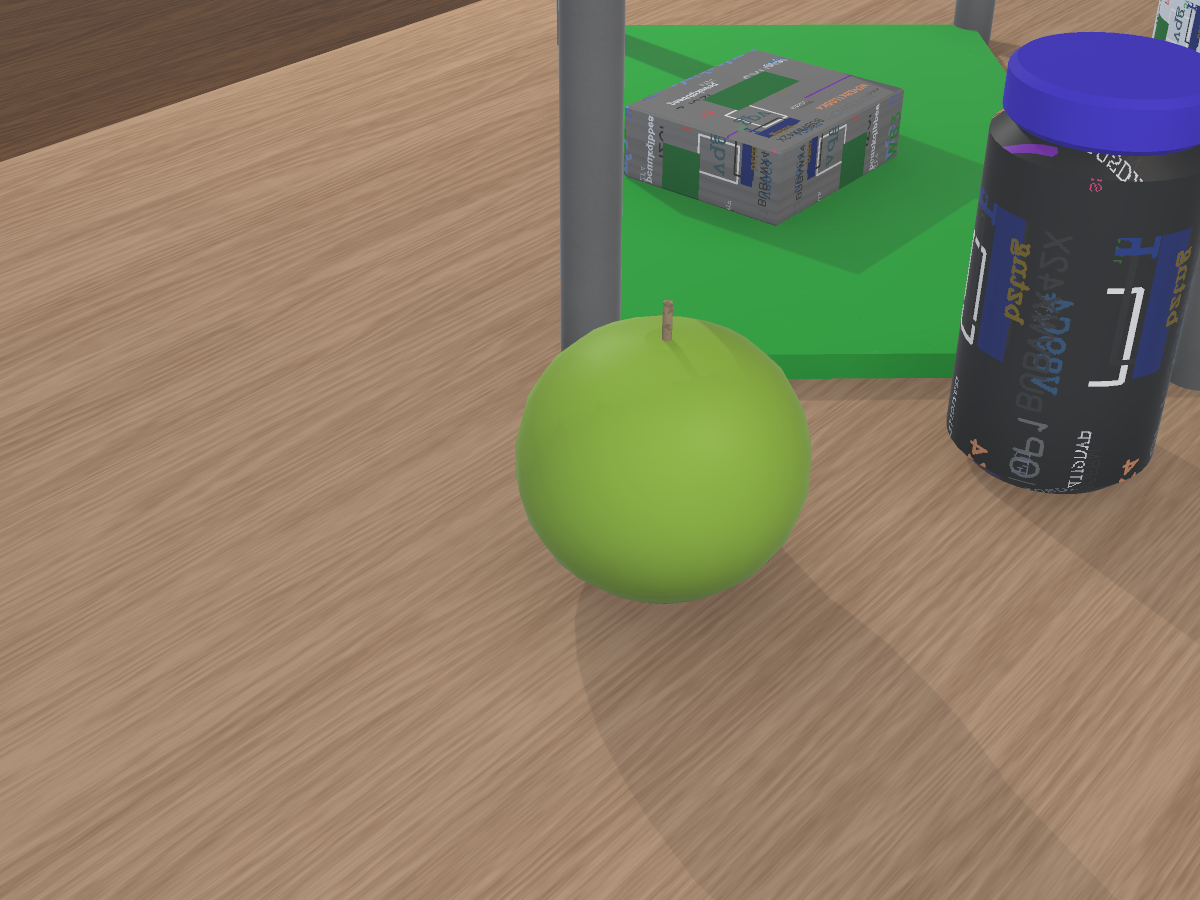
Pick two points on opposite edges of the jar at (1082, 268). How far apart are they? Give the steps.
Physical size ≈ 12.8 cm
Endpoints: (1049, 492), (1117, 33)
Apparent size = √((1117 - 1049)² + (492 - 33)²) = 464 px
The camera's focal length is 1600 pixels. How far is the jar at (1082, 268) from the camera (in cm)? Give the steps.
Distance = focal length · physical size / apparent size = 1600 · 12.8 / 464 = 44.1 cm
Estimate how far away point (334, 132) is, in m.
0.692
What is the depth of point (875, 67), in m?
0.739
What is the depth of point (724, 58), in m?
0.748
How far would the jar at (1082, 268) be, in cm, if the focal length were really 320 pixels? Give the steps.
Distance = focal length · physical size / apparent size = 320 · 12.8 / 464 = 8.8 cm
